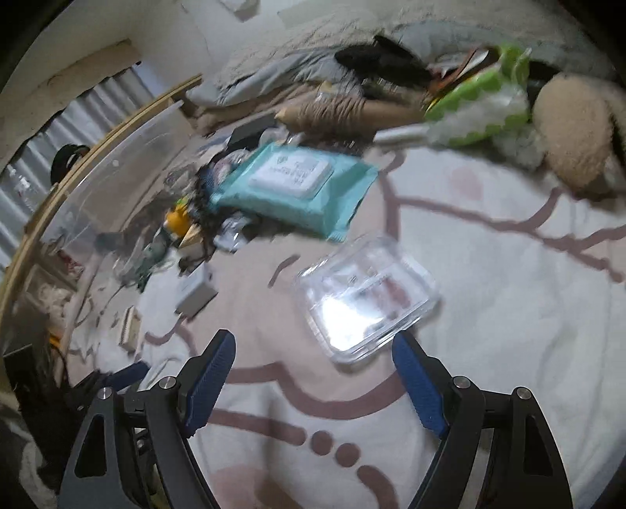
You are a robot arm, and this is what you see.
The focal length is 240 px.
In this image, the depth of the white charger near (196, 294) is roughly 20.2 cm.
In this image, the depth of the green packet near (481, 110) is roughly 13.4 cm.
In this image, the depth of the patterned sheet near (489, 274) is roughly 11.9 cm.
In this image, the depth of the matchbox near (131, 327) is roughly 22.6 cm.
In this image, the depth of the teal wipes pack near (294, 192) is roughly 20.2 cm.
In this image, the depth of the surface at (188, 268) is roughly 27.7 cm.
